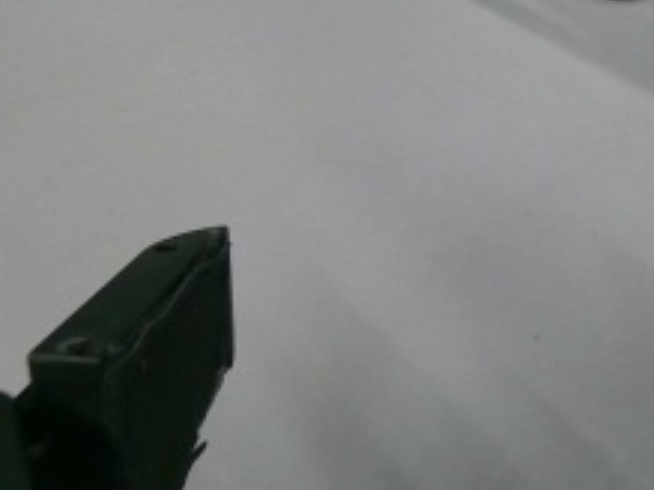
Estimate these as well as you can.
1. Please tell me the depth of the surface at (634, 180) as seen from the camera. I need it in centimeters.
15.8 centimeters
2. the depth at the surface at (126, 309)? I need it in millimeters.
75 millimeters
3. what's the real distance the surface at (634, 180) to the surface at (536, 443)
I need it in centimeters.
7.5 centimeters
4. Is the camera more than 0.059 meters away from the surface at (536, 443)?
yes
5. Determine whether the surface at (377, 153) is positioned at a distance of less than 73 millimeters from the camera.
no
